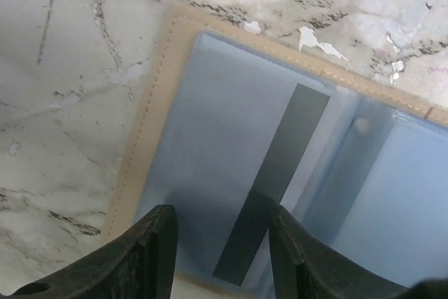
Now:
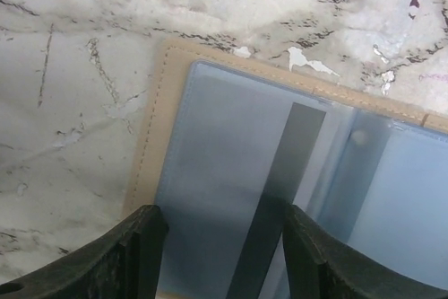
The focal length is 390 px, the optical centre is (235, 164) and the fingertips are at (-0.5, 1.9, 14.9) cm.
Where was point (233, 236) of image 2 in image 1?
[225, 216]
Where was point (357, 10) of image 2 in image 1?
out of view
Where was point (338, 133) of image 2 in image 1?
[340, 119]
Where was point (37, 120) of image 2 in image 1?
[35, 79]
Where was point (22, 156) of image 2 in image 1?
[17, 115]
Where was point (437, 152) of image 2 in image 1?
[438, 146]
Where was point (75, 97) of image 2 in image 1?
[76, 58]
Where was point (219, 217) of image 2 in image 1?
[213, 195]
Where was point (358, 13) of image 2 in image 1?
out of view
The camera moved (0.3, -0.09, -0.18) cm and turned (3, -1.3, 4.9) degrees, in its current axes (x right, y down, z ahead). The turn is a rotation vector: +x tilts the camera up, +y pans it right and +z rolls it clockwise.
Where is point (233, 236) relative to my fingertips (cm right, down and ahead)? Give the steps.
In image 1: (225, 216)
Lens distortion: small
Without the rotation = (225, 216) rotated by (-3, 1.3, -4.9) degrees = (239, 237)
Shift in x = 239 - 233 = 6 px, too small to triangulate
Depth ≈ 15.9 cm
Right of the camera = (x - centre x) · depth / focal length = (233 - 235) · 15.9 / 390 = -0.1 cm
Down from the camera = (y - centre y) · depth / focal length = (236 - 164) · 15.9 / 390 = 2.9 cm
From the fingertips = (right, down, depth) - fingertips = (-0.1, 2.9, 15.9) - (-0.5, 1.9, 14.9) = (0.4, 1.0, 1.0) cm
Between the fingers? maybe
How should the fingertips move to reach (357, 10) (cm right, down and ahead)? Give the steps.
In image 1: out of view, so can't triangulate
Depth ≈ 14.0 cm
Right of the camera = (x - centre x) · depth / focal length = (357 - 235) · 14.0 / 390 = 4.4 cm
Down from the camera = (y - centre y) · depth / focal length = (10 - 164) · 14.0 / 390 = -5.5 cm
From the fingertips = (right, down, depth) - fingertips = (4.4, -5.5, 14.0) - (-0.5, 1.9, 14.9) = (4.9, -7.4, -0.9) cm
Between the fingers? no
